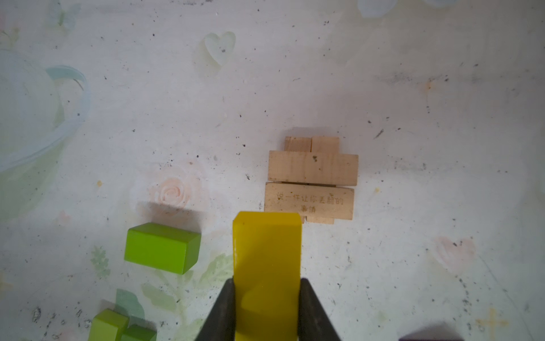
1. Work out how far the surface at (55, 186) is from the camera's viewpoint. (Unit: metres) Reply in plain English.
0.223 m.
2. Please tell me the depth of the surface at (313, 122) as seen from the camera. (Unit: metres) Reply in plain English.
Its depth is about 0.190 m.
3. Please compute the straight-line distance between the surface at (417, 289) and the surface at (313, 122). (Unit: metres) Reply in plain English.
Best guess: 0.178 m.
